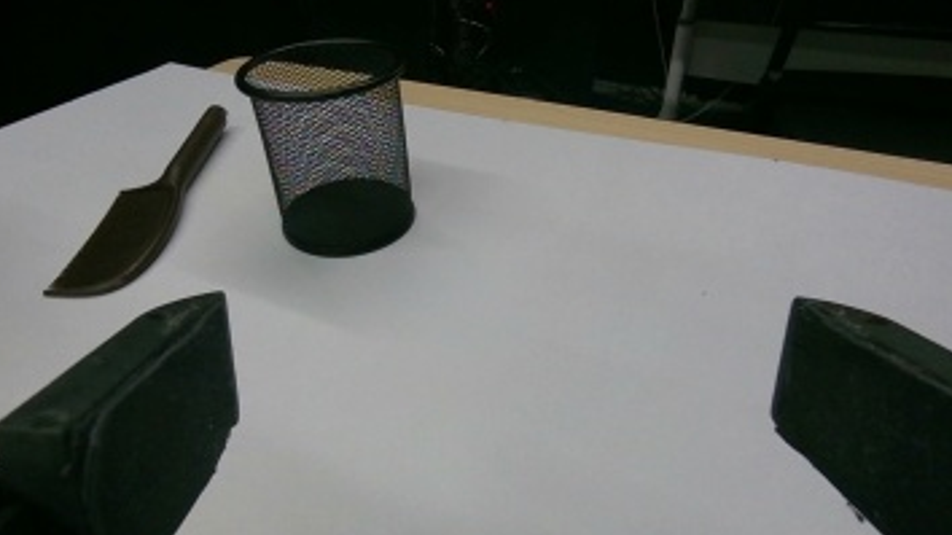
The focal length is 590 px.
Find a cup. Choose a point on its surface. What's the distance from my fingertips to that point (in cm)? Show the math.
Where the fingertips would meet: pixel (496, 312), depth ≈ 11.2 cm
Cup: pixel (345, 165), depth ≈ 30.7 cm
Ahead = object depth − fingertip depth = 30.7 − 11.2 = 19.5 cm
Right of the fingertips ≈ -6.4 cm
Down from the fingertips ≈ -6.6 cm
Straight-line distance = √(ahead² + right² + down²) = √(19.5² + (-6.4)² + (-6.6)²) = 21.6 cm
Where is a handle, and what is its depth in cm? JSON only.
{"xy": [192, 154], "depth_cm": 42.3}
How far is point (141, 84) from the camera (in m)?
0.583
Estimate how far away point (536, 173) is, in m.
0.407
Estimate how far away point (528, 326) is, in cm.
28.8
